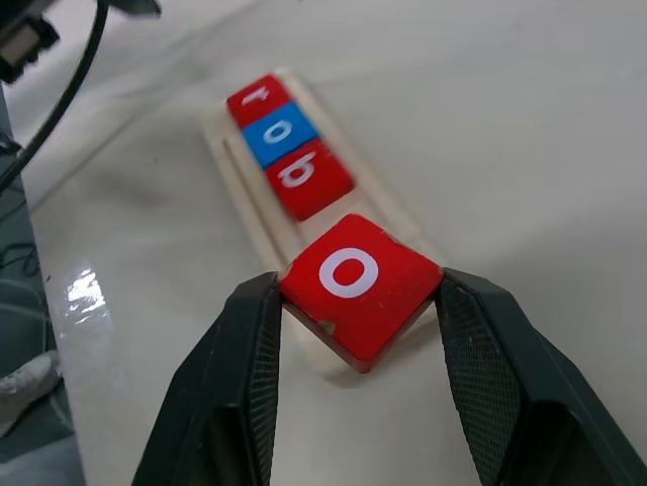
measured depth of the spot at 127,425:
0.171 m.
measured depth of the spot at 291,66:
0.247 m.
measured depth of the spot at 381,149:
0.198 m.
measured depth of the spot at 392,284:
0.096 m.
